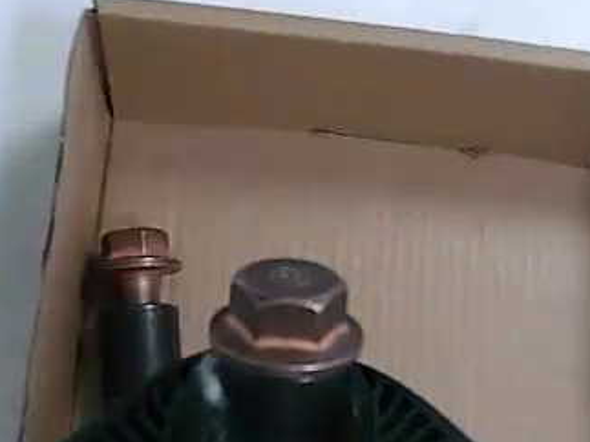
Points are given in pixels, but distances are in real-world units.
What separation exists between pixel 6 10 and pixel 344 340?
14.0 centimetres

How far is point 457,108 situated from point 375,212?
34mm

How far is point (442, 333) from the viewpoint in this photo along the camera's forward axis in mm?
203

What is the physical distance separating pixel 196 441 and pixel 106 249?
0.243 feet

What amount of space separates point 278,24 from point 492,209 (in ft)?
0.268

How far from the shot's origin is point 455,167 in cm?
21.4

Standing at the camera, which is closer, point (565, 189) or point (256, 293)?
point (256, 293)

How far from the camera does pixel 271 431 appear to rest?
11.4cm

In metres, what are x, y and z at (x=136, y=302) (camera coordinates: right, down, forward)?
(-0.034, 0.018, 0.178)

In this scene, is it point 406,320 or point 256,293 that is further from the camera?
point 406,320

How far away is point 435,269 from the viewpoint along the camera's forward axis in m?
0.206

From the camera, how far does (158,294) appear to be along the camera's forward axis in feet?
0.599

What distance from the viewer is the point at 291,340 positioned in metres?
0.111

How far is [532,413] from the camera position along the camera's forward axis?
202 mm

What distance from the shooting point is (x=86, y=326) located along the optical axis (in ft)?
0.610

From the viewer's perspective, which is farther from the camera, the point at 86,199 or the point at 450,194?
the point at 450,194

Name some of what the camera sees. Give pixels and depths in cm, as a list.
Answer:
- open cardboard box [435, 105]: 19.0 cm

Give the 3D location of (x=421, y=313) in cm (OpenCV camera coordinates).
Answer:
(3.1, 2.3, 20.3)
